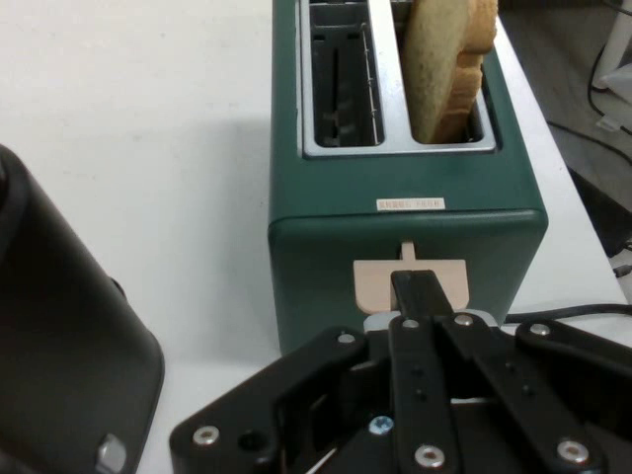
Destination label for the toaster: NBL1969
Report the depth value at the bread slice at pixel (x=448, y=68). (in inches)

12.1 in.

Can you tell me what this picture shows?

A black robotic gripper is at the lever of a green toaster that has bread sticking out of one slot, on a white surface.

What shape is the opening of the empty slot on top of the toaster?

Rectangular

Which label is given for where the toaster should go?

NBL1969

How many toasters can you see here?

One

